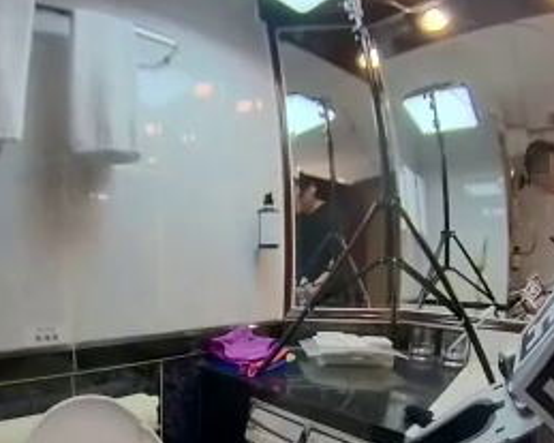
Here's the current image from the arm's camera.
point (176,253) to point (334,431) dist (cm) ... 54
point (285,414) depth (cm) ... 62
depth of point (334,431) (cm) ... 55
point (195,424) camera range (cm) ... 76
point (165,157) range from camera (cm) ... 81
